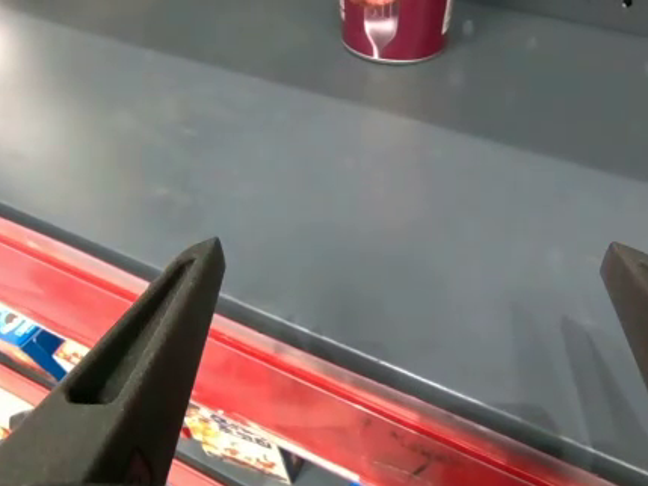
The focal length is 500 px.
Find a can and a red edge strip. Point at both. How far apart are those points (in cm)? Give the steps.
Can: pixel (394, 29), depth ~ 26.9 cm
Red edge strip: pixel (485, 483), depth ~ 15.2 cm
Offset in the image plane ~ 19.9 cm
Depth offset = 26.9 - 15.2 = 11.7 cm
Distance = sqrt(offset in the image plane**2 + depth offset**2) = sqrt(19.9**2 + 11.7**2) = 23.1 cm
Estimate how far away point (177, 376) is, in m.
0.094
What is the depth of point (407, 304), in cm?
17.4
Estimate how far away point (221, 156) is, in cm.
22.1
